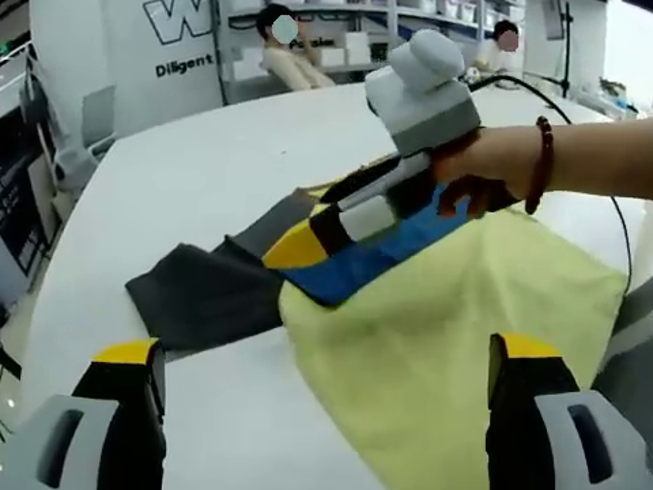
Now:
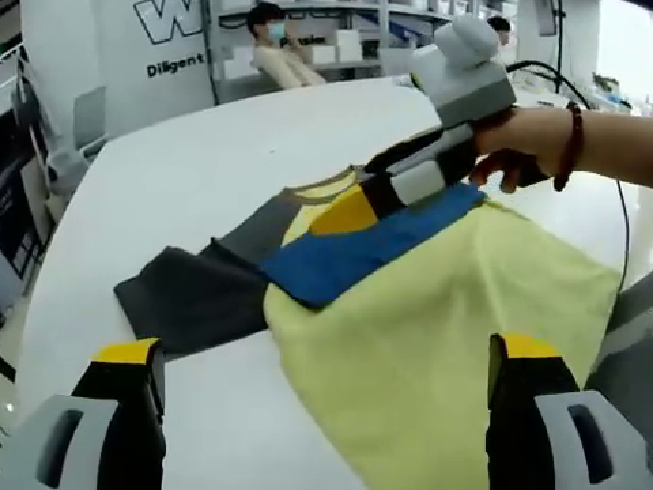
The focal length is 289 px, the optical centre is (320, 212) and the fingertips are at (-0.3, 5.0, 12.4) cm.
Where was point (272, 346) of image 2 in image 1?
[287, 343]
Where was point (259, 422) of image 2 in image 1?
[272, 419]
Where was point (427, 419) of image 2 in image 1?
[439, 416]
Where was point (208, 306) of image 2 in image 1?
[222, 303]
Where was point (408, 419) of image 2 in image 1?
[421, 416]
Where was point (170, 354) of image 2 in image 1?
[183, 351]
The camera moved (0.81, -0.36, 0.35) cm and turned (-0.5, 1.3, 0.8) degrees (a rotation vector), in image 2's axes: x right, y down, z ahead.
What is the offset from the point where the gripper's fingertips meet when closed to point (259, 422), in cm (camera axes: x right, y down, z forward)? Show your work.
Match in image 1: (272, 419)
Lens distortion: too large to triangulate
Depth ≈ 16.7 cm
Right of the camera ≈ -4.5 cm
Down from the camera ≈ 15.4 cm
From the fingertips = (right, down, depth) − fingertips = (-4.5, 15.4, 16.7) − (-0.3, 5.0, 12.4) = (-4.2, 10.4, 4.3) cm
Would closing now pinch that exact spot? no
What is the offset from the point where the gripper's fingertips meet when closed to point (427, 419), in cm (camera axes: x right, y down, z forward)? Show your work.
Match in image 1: (439, 416)
Lens distortion: too large to triangulate
Depth ≈ 15.8 cm
Right of the camera ≈ 7.7 cm
Down from the camera ≈ 14.9 cm
From the fingertips = (right, down, depth) − fingertips = (7.7, 14.9, 15.8) − (-0.3, 5.0, 12.4) = (8.0, 9.9, 3.4) cm
Would closing now pinch that exact spot? no
